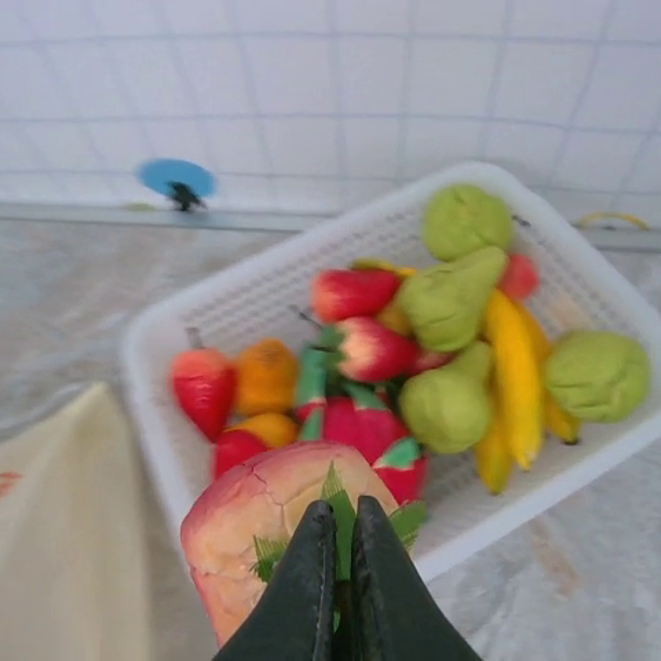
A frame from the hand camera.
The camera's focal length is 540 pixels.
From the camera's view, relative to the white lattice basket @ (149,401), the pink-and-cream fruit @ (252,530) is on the right.
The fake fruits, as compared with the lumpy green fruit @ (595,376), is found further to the left in the image.
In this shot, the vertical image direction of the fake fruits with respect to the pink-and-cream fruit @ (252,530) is up.
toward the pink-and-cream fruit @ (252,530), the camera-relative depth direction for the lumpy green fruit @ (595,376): closer
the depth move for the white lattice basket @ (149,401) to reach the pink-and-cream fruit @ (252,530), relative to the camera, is closer
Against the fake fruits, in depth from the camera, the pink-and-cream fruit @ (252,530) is closer.
